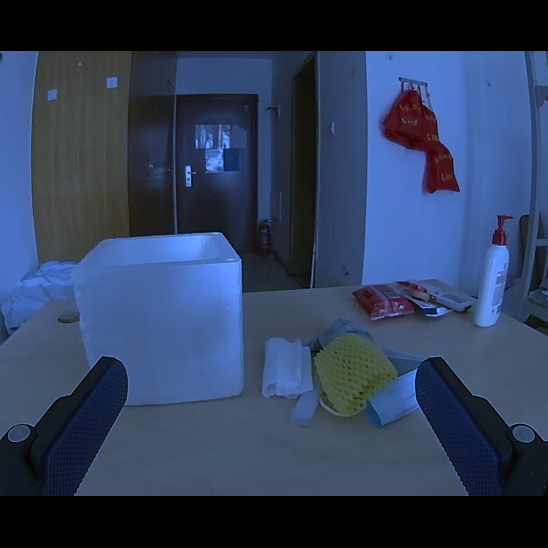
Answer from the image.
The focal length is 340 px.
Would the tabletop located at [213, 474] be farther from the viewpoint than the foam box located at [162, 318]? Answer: No.
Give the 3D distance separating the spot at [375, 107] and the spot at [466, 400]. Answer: 189.1 cm.
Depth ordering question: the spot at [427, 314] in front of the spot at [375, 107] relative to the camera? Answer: Yes.
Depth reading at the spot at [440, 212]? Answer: 188.8 cm.
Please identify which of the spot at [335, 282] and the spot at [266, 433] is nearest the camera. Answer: The spot at [266, 433].
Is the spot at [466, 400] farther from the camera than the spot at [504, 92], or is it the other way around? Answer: The spot at [504, 92].
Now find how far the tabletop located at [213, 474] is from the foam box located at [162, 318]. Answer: 16.2 cm.
